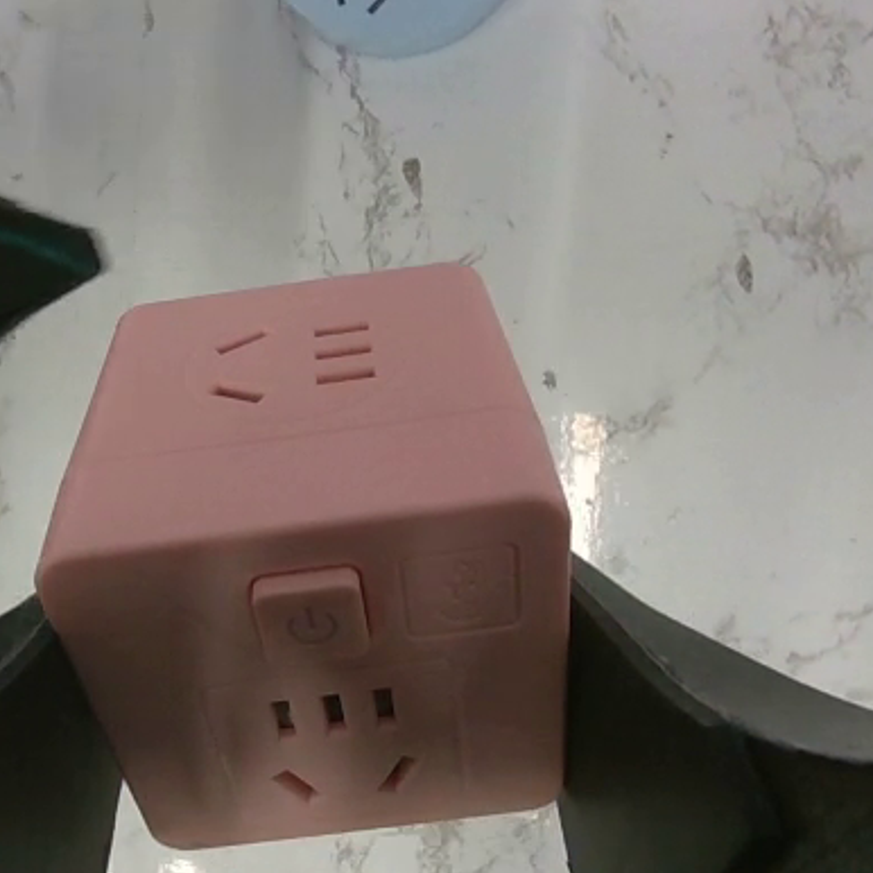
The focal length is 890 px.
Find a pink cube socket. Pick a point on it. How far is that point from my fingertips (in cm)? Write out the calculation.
Where the fingertips would meet: at (335, 555), depth ≈ 14.9 cm
Pink cube socket: at (301, 571), depth ≈ 9.8 cm
Ahead = object depth − fingertip depth = 9.8 − 14.9 = -5.1 cm
Right of the fingertips ≈ -0.3 cm
Down from the fingertips ≈ -0.5 cm
Straight-line distance = √(ahead² + right² + down²) = √((-5.1)² + (-0.3)² + (-0.5)²) = 5.1 cm
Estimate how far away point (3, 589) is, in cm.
39.9
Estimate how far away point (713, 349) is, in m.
0.33
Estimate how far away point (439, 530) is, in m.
0.10
